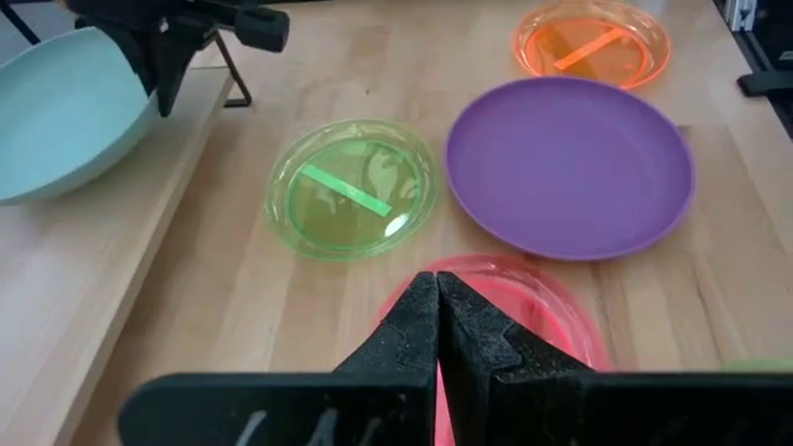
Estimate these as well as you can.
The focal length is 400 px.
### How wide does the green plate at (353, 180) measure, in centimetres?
15.5 cm.

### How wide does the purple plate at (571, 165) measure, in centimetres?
18.9 cm.

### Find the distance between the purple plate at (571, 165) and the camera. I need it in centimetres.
34.6 cm.

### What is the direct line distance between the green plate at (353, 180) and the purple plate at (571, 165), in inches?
7.6 in.

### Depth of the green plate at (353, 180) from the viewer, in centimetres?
37.0 cm.

